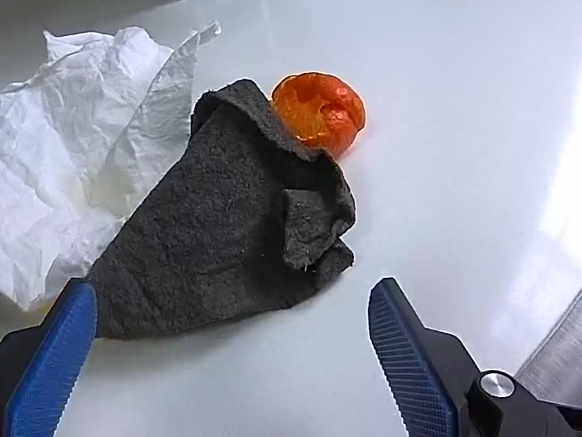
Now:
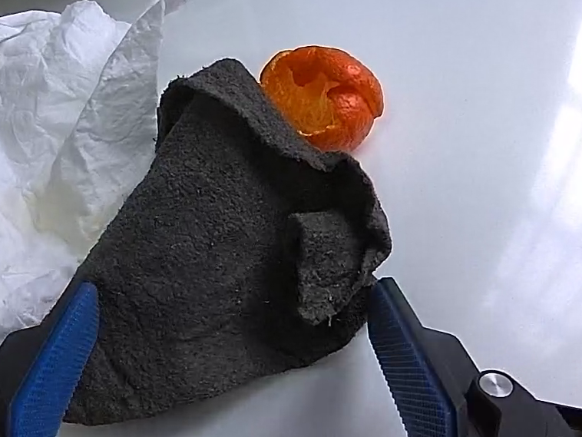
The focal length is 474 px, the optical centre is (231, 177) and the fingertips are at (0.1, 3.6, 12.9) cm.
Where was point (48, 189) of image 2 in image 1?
[102, 173]
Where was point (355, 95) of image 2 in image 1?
[342, 111]
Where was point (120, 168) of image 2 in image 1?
[161, 158]
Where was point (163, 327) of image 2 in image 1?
[186, 263]
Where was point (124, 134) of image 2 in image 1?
[164, 132]
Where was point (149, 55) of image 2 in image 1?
[187, 74]
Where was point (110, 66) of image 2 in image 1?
[157, 81]
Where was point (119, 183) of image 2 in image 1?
[159, 169]
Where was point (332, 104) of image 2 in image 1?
[323, 117]
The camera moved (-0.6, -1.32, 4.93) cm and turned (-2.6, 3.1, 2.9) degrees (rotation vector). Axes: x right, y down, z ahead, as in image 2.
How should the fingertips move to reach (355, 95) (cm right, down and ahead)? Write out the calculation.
Match in image 1: (342, 111)
Lens distortion: small
With the camera's turn undone = (342, 111) rotated by (2.6, -3.1, -2.9) degrees = (312, 85)
Disparity in x = 312 - 355 = -43 px
Pixels from centre = 312 - 231 = 81 px
Depth = (focal length * move right - pixels from centre * move ahead) / disparity = (474 * (-0.6) - 81 * 4.93) / (-43) = (-284.4 - 399.33) / (-43) = -683.73 / (-43) = 15.9 cm
Right of the camera ≈ 4.3 cm
Down from the camera ≈ -2.9 cm
From the fingertips = (right, down, depth) - fingertips = (4.3, -2.9, 15.9) - (0.1, 3.6, 12.9) = (4.2, -6.5, 3.0) cm
Between the fingers? no
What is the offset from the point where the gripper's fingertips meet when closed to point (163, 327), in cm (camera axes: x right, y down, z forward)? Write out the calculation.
Match in image 1: (186, 263)
Lens distortion: small
With the camera's turn undone = (186, 263) rotated by (2.6, -3.1, -2.9) degrees = (164, 244)
Disparity in y = 244 - 327 = -83 px
Pixels from centre = 244 - 177 = 67 px
Depth = (focal length * move down - pixels from centre * move ahead) / disparity = (474 * (-1.32) - 67 * 4.93) / (-83) = (-625.68 - 330.31) / (-83) = -955.99 / (-83) = 11.5 cm
Right of the camera ≈ -1.7 cm
Down from the camera ≈ 3.8 cm
From the fingertips = (right, down, depth) - fingertips = (-1.7, 3.8, 11.5) - (0.1, 3.6, 12.9) = (-1.8, 0.2, -1.4) cm
Between the fingers? yes
